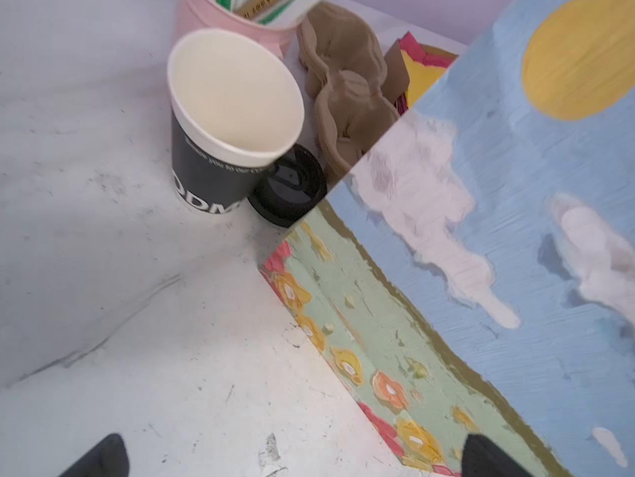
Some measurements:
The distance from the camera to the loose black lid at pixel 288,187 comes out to 13 inches.
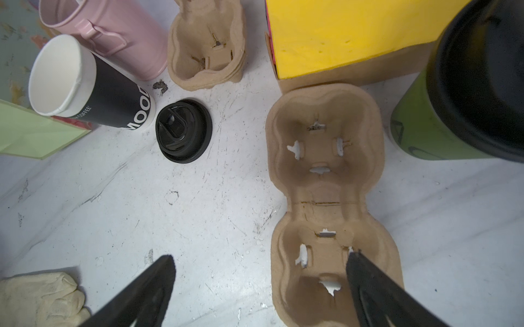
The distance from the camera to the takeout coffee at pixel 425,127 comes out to 5 inches.
